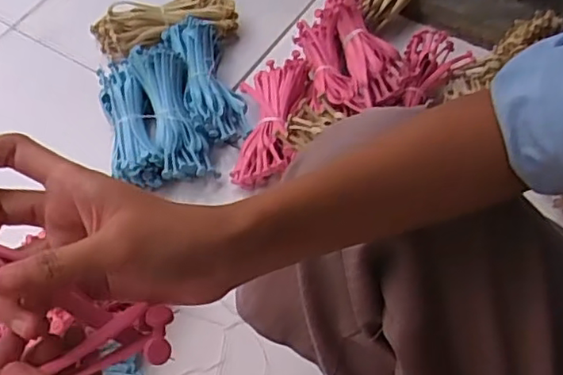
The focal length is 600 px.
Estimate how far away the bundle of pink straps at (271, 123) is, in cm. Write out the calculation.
Opposite edges: (295, 50), (259, 187)
Actual span: about 20.0 cm
Span in pixels = sqrt((295 - 259)^2 + (187 - 50)^2) = 142 px
Depth = focal length * actual span / span in pixels = 600 * 20.0 / 142 = 84.5 cm
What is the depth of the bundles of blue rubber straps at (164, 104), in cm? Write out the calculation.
Opposite edges: (140, 46), (195, 179)
Actual span: about 20.9 cm
Span in pixels = sqrt((195 - 140)^2 + (179 - 46)^2) = 144 px
Depth = focal length * actual span / span in pixels = 600 * 20.9 / 144 = 87.1 cm
